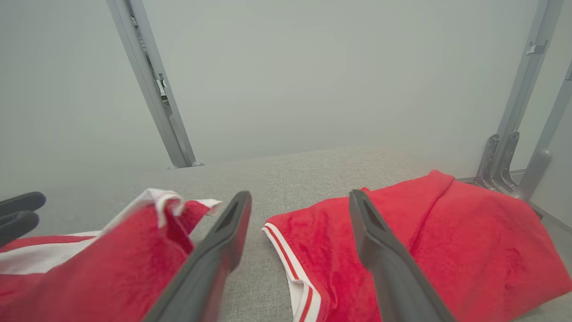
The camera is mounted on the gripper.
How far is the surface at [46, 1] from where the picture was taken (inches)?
Its depth is about 21.9 inches.
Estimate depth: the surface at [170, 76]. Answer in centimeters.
Estimated at 65.8 centimeters.
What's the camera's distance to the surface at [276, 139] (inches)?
Around 29.4 inches.
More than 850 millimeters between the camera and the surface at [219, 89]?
no
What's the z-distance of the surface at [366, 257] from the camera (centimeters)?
Somewhere near 8.0 centimeters.
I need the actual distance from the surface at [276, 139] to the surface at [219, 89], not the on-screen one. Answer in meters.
Estimated: 0.209 meters.
